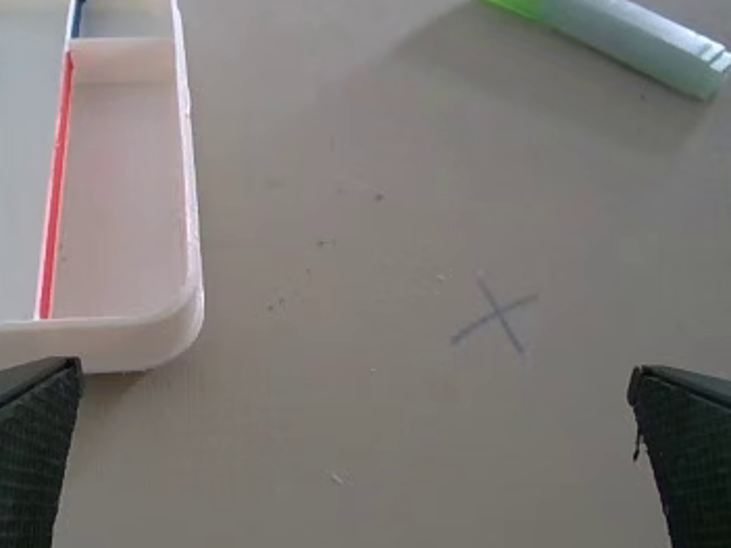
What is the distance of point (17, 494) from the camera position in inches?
3.03

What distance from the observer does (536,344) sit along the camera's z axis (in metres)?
0.249

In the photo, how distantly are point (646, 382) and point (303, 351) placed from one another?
141mm

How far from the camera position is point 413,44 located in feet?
1.167

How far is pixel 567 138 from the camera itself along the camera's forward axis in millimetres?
323

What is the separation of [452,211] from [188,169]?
0.090 meters

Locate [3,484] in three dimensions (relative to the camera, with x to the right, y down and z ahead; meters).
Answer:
(-0.034, 0.020, 0.073)

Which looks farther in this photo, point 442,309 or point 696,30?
point 696,30

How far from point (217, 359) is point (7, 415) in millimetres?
152

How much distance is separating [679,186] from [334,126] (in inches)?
5.03

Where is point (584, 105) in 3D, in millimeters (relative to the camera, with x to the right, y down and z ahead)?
(86, -67, 340)

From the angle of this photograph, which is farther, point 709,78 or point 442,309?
point 709,78

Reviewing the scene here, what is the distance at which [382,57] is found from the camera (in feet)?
1.133

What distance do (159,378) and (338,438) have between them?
5.1 cm

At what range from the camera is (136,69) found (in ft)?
0.991

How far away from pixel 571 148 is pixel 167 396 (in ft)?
0.601

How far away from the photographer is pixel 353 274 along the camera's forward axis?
0.846 ft

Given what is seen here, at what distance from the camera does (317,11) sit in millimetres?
365

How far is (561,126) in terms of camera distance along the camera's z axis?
328 mm

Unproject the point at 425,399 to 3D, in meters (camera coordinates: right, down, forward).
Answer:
(0.016, 0.035, 0.229)
